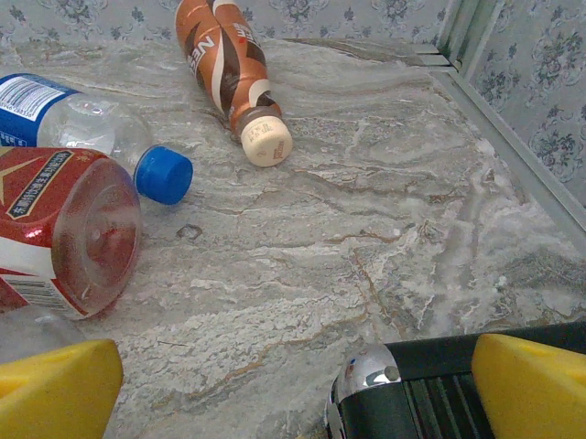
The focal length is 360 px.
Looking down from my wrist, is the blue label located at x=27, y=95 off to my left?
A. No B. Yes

B.

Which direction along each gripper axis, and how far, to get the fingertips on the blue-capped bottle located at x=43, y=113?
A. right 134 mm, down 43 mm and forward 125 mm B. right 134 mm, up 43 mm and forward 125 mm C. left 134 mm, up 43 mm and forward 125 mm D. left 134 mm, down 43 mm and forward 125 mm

C.

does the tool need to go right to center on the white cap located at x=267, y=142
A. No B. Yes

A.

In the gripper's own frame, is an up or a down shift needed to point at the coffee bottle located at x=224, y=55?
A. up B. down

A.

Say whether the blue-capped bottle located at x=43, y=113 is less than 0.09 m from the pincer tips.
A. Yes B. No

B.

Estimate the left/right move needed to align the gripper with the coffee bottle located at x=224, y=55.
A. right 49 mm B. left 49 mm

B.

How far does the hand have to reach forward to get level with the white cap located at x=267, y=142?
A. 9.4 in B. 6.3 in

B.

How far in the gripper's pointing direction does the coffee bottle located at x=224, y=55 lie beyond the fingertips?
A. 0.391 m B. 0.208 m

B.

